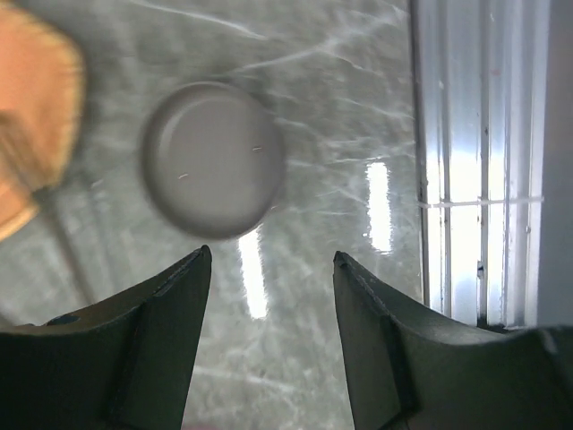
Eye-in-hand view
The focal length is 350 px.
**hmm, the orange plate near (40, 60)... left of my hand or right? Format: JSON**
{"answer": "left"}

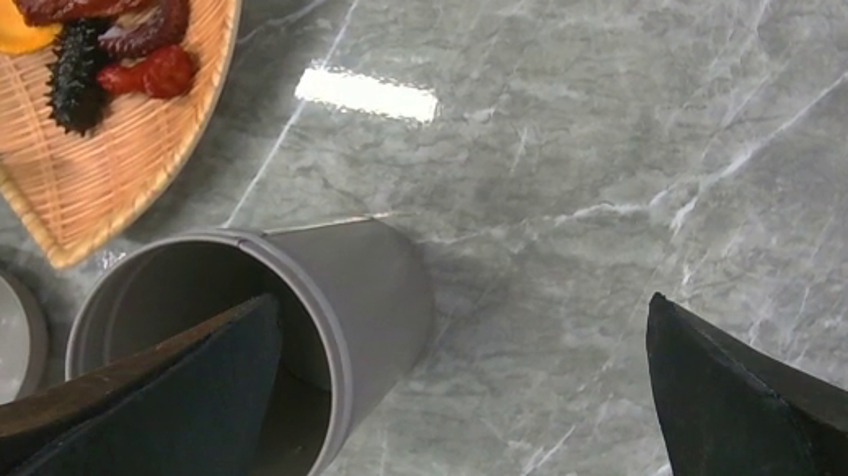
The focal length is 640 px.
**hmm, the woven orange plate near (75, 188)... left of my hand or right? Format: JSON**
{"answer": "left"}

